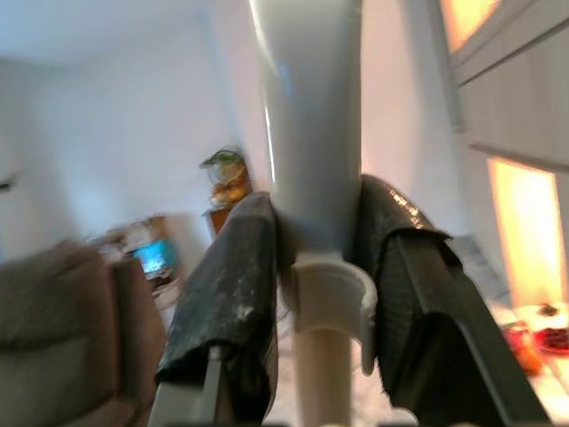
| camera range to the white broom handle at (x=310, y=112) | 7.1 centimetres |
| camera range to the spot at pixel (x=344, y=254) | 8.0 centimetres |
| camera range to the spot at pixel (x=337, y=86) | 6.8 centimetres |
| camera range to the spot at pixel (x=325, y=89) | 6.9 centimetres |
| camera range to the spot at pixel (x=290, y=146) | 7.4 centimetres |
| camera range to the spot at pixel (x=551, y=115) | 90.7 centimetres |
